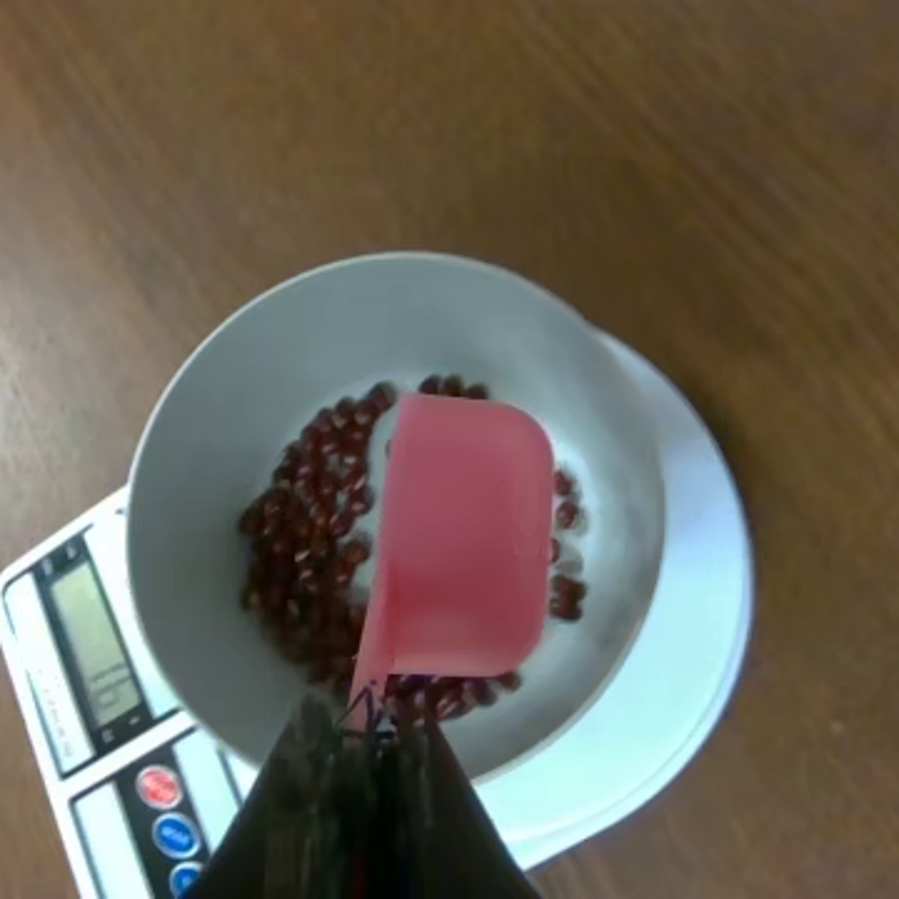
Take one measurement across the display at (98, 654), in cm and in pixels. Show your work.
Physical span ≈ 4.9 cm
Endpoints: (70, 570), (118, 715)
Span in the image = √((118 - 70)² + (715 - 570)²) = 153 px
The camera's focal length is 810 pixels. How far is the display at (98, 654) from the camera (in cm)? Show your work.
Distance from the camera = focal length · physical span / span in the image = 810 · 4.9 / 153 = 25.9 cm
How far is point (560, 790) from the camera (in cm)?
19.5
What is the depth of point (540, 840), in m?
0.207
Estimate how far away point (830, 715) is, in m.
0.219
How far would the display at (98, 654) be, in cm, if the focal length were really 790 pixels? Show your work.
Distance from the camera = focal length · physical span / span in the image = 790 · 4.9 / 153 = 25.3 cm
